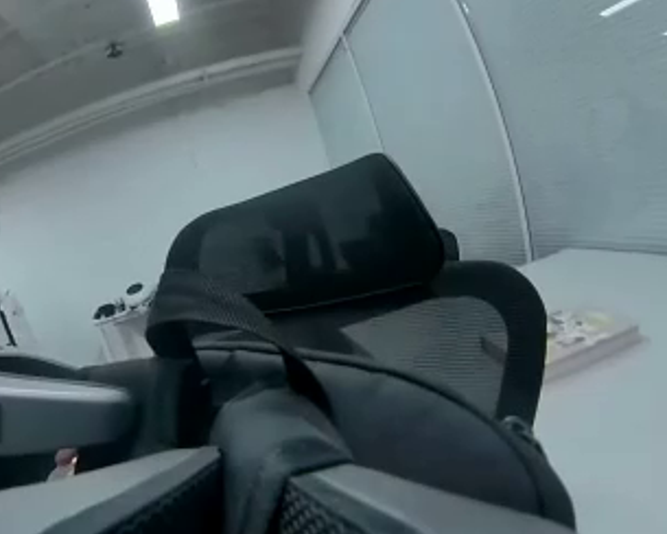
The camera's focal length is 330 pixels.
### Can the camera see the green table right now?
No.

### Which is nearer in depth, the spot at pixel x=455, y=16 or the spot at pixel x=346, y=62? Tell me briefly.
The spot at pixel x=455, y=16, by the look of it.

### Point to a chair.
x=340, y=246

